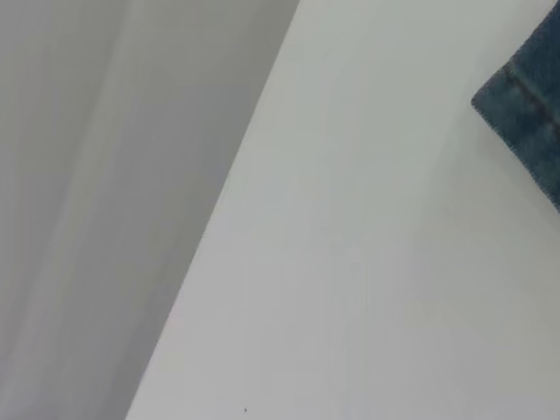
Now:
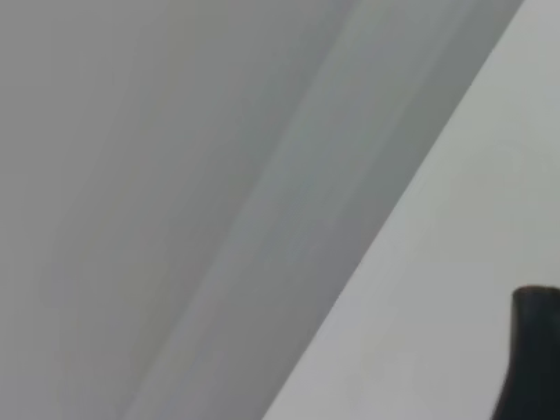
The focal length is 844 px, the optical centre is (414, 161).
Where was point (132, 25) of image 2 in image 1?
out of view
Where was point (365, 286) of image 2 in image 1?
[244, 132]
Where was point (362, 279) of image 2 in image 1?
[240, 124]
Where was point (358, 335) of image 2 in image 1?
[244, 187]
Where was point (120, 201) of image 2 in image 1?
out of view
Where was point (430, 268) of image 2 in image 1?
[313, 100]
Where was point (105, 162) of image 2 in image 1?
out of view
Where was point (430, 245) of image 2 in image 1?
[310, 73]
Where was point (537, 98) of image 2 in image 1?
out of view
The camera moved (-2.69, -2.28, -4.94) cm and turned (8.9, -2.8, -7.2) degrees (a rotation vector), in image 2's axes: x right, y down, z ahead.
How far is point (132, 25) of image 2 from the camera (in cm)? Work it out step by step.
Same point in image 1: out of view, so can't triangulate
Estimated depth ≈ 37.9 cm
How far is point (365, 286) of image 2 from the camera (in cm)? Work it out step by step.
Same point in image 1: (244, 132)
Lens distortion: small
With the camera's turn undone = (244, 132) rotated by (-8.9, 2.8, 7.2) degrees = (283, 244)
Disparity in x = 283 − 365 = -82 px
Pixels from centre = 283 − 414 = -131 px
Depth = (focal length × move right − pixels from centre × move ahead) ÷ disparity = (844 × (-2.69) − (-131) × (-4.94)) ÷ (-82) = (-2270.36 − 647.14) ÷ (-82) = -2917.5 ÷ (-82) = 35.6 cm
